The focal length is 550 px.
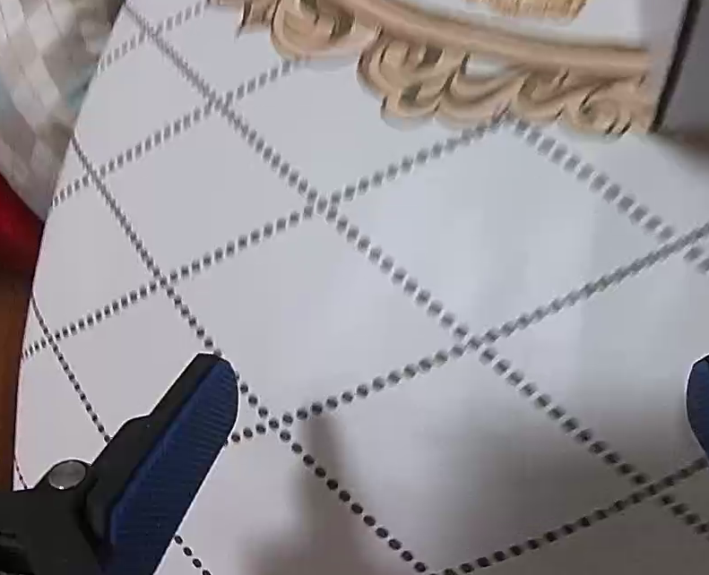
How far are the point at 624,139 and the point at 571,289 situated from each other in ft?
0.158

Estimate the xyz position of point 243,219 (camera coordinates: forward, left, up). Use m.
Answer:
(0.178, 0.037, 0.021)

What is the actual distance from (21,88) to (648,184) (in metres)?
0.303

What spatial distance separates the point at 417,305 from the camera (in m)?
0.153

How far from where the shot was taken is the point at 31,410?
196 millimetres

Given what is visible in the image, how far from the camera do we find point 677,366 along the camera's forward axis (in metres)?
0.126

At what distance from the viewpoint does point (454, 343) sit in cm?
14.8

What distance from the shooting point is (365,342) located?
0.156 m

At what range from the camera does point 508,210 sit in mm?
149

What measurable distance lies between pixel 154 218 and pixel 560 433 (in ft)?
0.496

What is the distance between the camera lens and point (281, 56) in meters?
0.188

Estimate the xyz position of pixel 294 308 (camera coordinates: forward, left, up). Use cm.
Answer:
(16.5, 1.8, -0.7)

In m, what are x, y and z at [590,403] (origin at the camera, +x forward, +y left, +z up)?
(0.132, -0.060, -0.032)

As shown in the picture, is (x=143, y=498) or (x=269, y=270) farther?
(x=269, y=270)

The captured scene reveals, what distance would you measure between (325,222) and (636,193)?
0.304 ft

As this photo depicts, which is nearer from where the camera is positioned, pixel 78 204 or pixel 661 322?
pixel 661 322

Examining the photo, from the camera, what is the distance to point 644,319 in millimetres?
131

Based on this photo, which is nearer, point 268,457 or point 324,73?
point 268,457

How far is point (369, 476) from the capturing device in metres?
0.148

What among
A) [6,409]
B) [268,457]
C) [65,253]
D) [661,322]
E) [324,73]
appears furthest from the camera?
[6,409]

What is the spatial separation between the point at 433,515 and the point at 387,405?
0.109 ft

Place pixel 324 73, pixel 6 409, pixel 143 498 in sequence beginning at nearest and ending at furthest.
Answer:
pixel 143 498 → pixel 324 73 → pixel 6 409

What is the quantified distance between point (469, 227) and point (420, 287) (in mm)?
22
